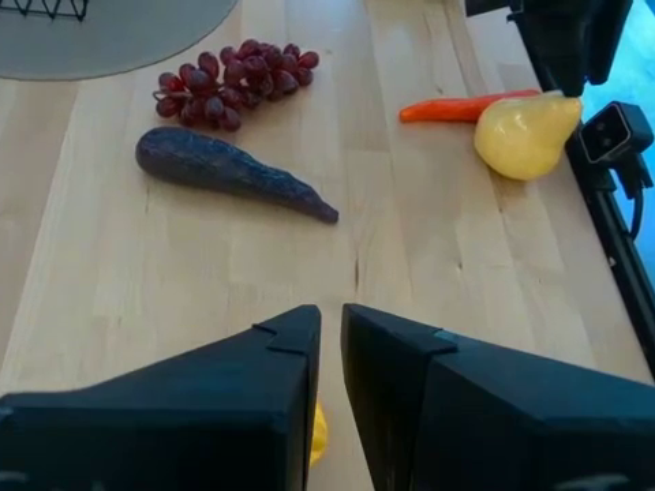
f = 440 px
I'd like to know which is nearer the camera: pixel <251, 243> or pixel <351, 68>.
Pixel <251, 243>.

Given pixel <193, 235> and pixel <363, 135>, return the one closer to the camera.
Pixel <193, 235>.

What's the depth of pixel <362, 401> in this frame?
9.2 cm.

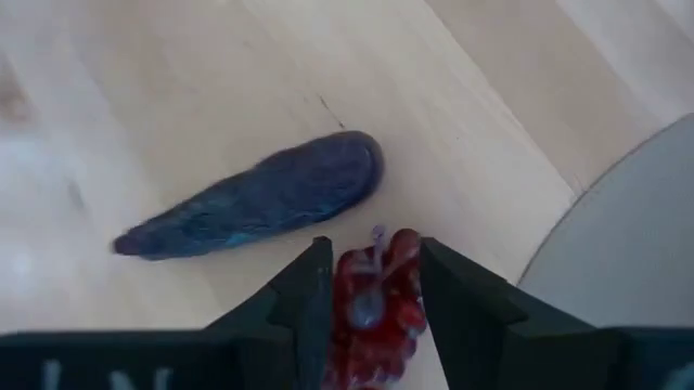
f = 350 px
I'd like to know which is nearer the camera: pixel <78, 47> or pixel <434, 166>.
Pixel <434, 166>.

What's the depth of pixel <544, 264> in this frame?
16.6 cm.

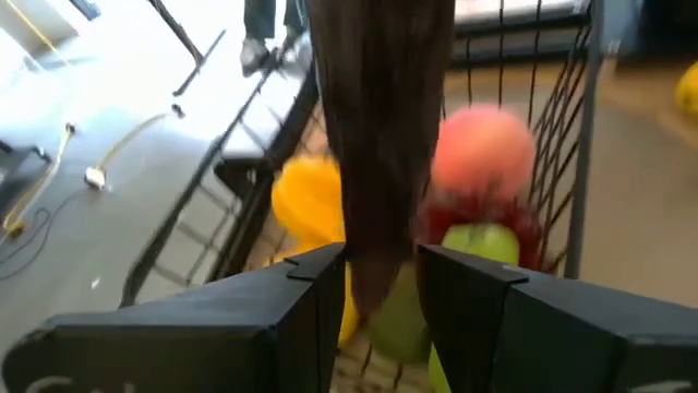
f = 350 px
I'd like to know which is nearer the camera: pixel <632, 249> or pixel <389, 103>.
Pixel <389, 103>.

What's the depth of pixel <158, 199> in this frame?
181.8 cm.

